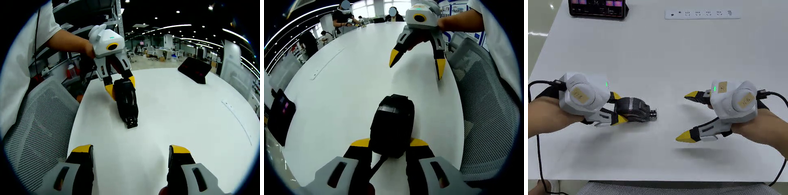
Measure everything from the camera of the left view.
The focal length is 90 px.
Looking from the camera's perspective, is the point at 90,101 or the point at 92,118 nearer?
the point at 92,118

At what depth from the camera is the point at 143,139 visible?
16.6cm

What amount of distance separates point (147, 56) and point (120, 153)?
5224 mm

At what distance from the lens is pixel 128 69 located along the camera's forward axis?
0.225 m

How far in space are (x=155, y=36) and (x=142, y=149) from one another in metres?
6.569

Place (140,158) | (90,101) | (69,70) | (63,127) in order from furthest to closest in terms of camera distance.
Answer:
1. (69,70)
2. (90,101)
3. (63,127)
4. (140,158)

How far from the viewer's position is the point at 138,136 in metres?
0.172

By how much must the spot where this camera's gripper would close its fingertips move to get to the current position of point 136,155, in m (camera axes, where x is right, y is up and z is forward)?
(0.005, -0.036, 0.013)

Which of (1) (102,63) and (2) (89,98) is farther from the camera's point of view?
(2) (89,98)

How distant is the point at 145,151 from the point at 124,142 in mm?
49

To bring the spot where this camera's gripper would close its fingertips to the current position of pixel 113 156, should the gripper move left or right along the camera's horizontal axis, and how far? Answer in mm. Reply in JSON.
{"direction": "left", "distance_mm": 38}

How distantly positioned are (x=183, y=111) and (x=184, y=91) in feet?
0.391

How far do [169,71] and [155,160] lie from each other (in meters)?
0.514

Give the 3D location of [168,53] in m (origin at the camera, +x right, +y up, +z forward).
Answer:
(1.970, 2.640, 3.762)

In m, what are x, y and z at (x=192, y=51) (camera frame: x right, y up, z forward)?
(3.942, 3.335, 3.739)

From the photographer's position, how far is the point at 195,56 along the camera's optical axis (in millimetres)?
3741

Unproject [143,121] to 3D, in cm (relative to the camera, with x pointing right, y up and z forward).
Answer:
(3.0, -4.5, 20.4)

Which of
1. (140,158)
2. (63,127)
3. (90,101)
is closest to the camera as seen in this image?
(140,158)

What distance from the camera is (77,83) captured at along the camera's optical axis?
3.657 feet

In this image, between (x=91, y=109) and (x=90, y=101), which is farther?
(x=90, y=101)

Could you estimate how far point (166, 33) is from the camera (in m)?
3.963

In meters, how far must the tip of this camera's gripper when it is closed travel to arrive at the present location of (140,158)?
0.042

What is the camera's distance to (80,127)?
20.3 centimetres

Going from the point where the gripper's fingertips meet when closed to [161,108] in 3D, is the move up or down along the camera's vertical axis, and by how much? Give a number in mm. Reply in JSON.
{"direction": "up", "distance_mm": 46}

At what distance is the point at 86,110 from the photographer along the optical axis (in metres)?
0.258

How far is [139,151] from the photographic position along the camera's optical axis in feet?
0.474

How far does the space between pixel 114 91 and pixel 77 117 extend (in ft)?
0.486
